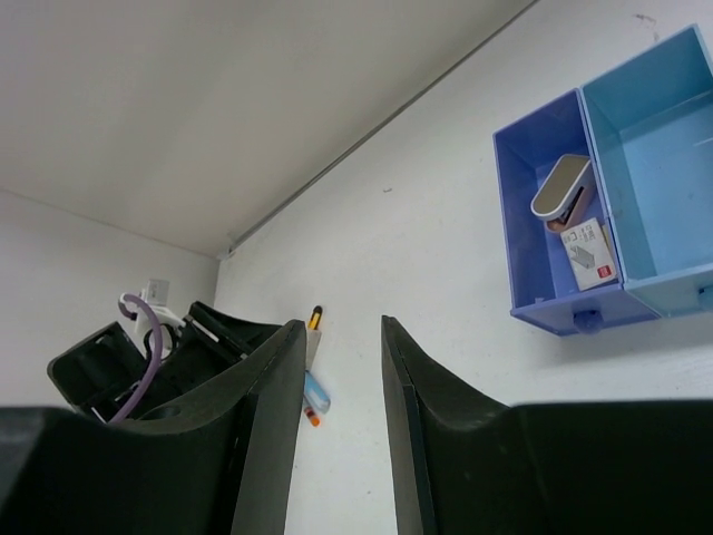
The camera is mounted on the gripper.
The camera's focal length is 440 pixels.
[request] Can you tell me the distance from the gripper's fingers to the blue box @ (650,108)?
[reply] 33 centimetres.
